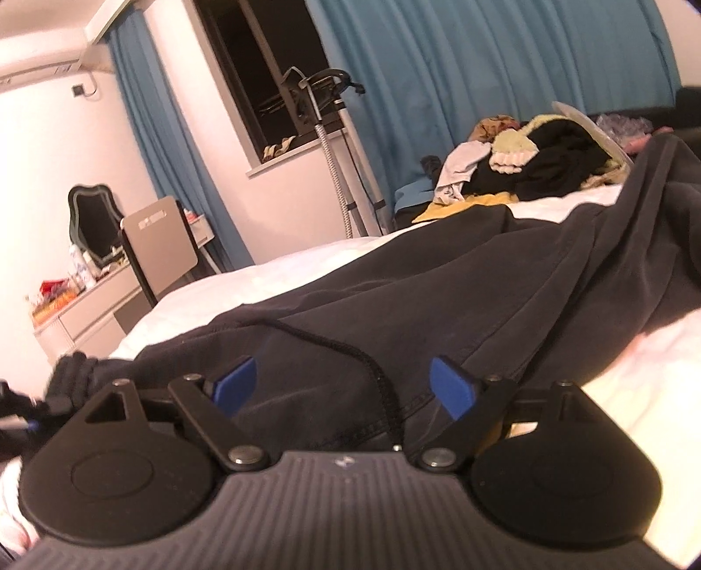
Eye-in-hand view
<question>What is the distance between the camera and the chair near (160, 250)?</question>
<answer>It's about 3.9 feet away.</answer>
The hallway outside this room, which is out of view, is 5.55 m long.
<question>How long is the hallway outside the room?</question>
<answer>5.55 m</answer>
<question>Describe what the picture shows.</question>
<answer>A black gripper with blue pads is in front of a dark garment on a pale bed, with a heap of clothes, curtains, a window and a dressing table behind.</answer>
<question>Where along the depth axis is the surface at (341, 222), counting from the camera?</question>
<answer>Looks like 5.6 feet.</answer>
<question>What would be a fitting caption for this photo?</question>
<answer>A robot gripper faces a dark garment spread across a bed.</answer>
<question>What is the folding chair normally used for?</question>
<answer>It is used for sitting on.</answer>
